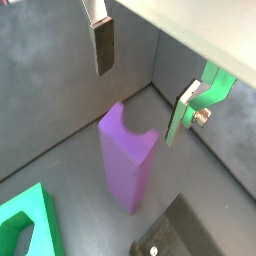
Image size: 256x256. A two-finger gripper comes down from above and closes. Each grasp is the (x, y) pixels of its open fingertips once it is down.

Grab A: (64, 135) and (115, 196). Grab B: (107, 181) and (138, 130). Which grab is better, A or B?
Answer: B

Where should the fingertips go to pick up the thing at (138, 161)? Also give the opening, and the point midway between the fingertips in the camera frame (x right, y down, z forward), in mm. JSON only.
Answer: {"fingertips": [[98, 133], [153, 176]], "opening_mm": 81, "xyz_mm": [0, 23, 193]}

